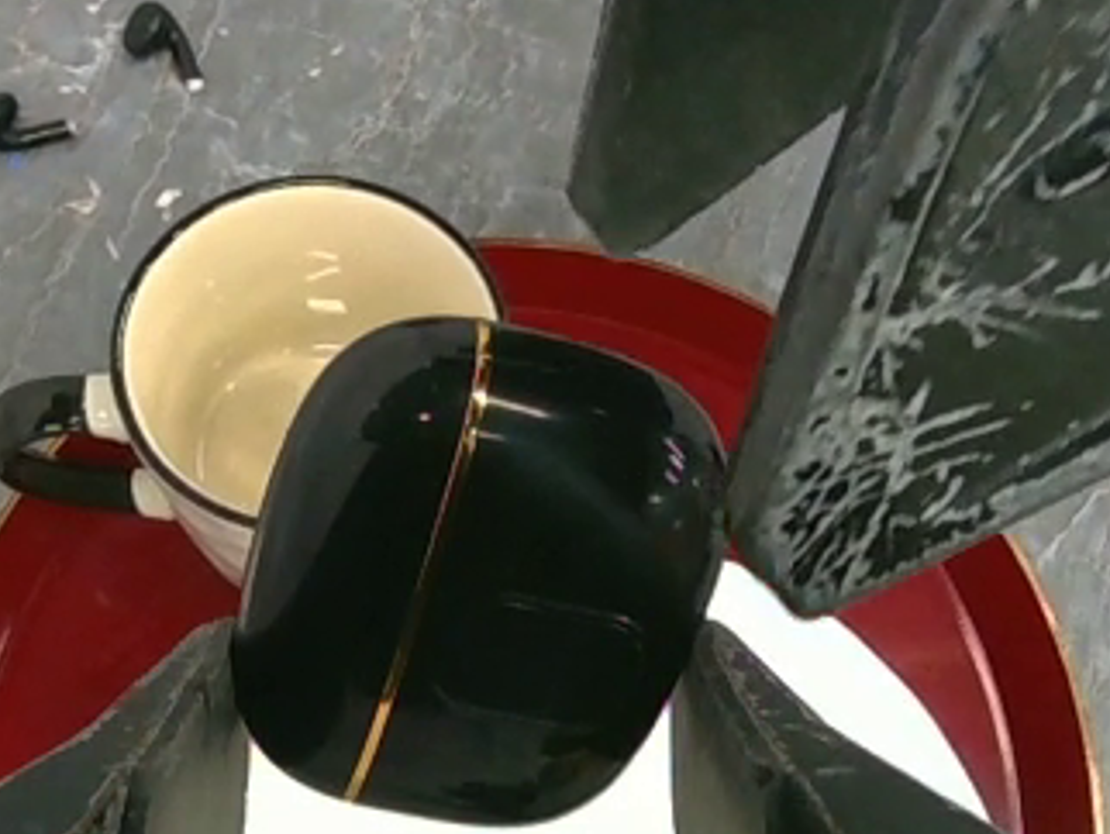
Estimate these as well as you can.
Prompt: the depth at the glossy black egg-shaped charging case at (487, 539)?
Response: 12.3 cm or so.

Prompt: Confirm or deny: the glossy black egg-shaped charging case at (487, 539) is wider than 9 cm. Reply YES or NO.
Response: NO.

